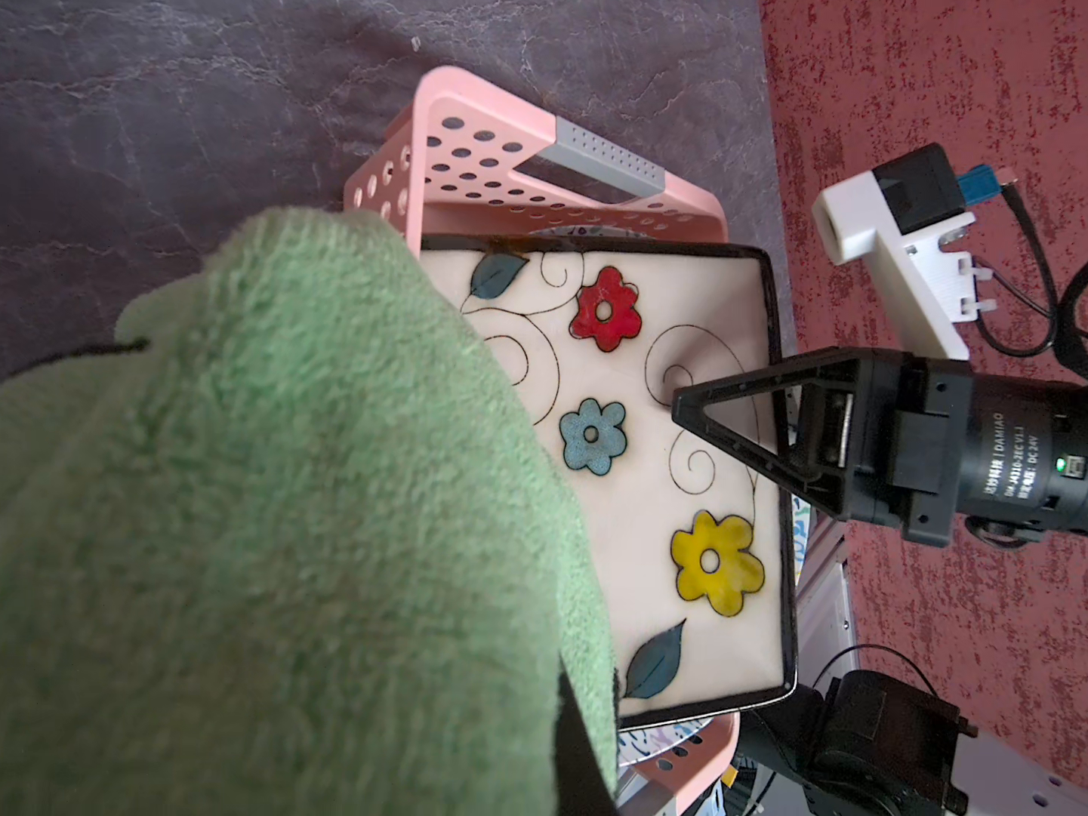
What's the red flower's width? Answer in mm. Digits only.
38
